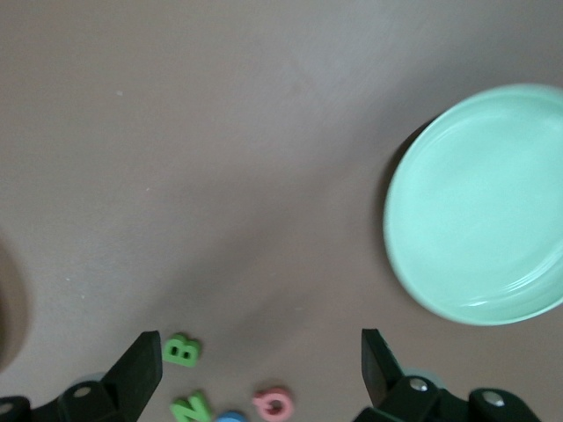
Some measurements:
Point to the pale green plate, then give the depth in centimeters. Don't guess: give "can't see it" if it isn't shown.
(479,203), 30 centimetres
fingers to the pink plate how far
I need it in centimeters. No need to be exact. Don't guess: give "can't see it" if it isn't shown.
can't see it
